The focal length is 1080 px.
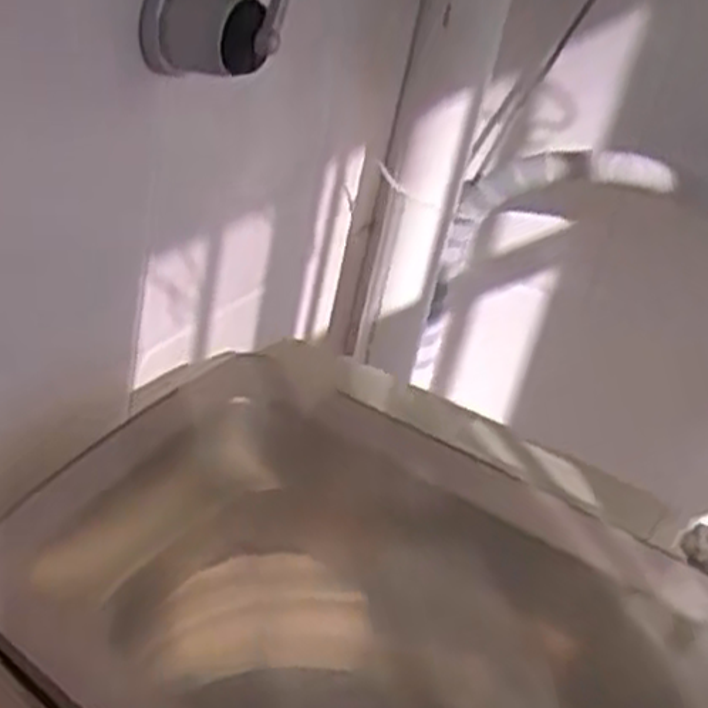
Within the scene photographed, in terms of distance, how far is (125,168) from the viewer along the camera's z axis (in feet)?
2.79

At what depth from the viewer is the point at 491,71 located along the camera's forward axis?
1.14 meters

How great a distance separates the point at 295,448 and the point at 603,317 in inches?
21.93

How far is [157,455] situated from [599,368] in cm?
67.2

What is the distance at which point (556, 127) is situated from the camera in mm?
1190

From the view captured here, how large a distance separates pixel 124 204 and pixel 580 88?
531 millimetres

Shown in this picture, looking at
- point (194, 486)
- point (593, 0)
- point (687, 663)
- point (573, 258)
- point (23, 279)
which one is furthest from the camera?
point (573, 258)

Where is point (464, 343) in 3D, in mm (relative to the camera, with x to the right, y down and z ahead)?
(134, -13, 1339)

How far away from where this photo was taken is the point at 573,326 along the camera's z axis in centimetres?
129.9

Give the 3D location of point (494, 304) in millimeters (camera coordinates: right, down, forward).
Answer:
(165, -58, 1302)

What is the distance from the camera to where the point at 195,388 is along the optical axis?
0.85m

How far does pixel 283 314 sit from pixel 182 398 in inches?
15.04

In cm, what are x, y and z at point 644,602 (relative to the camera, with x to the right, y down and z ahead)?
(19.4, 16.7, 73.8)

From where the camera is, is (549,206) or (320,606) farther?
(549,206)

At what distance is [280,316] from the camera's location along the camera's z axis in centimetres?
119.7

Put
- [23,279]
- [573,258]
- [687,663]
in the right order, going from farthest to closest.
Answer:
[573,258] > [23,279] > [687,663]

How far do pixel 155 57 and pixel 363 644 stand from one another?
1.635 ft

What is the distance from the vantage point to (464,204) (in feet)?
3.87

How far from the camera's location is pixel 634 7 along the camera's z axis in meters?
1.11

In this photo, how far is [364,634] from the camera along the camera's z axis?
0.90 meters

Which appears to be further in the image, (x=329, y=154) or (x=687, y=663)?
(x=329, y=154)

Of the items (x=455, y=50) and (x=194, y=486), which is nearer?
(x=194, y=486)

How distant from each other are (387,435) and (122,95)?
32.3cm
